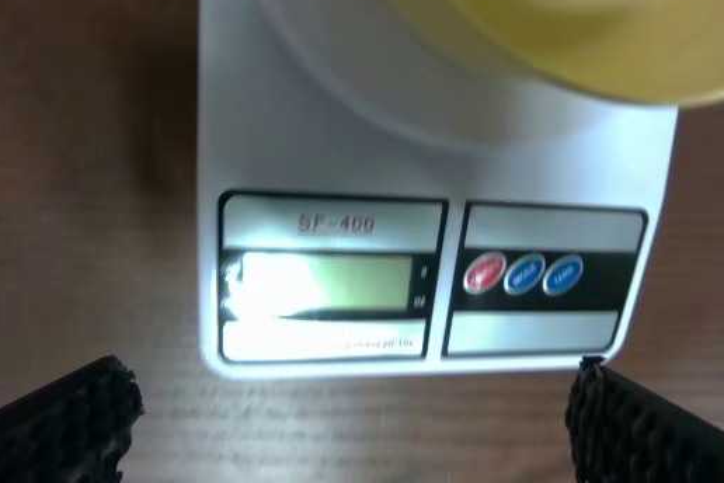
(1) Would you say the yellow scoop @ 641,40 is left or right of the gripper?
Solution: right
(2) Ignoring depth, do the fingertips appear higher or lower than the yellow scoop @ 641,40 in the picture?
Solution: lower
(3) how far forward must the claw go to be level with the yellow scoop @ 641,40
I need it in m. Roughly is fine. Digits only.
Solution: 0.05
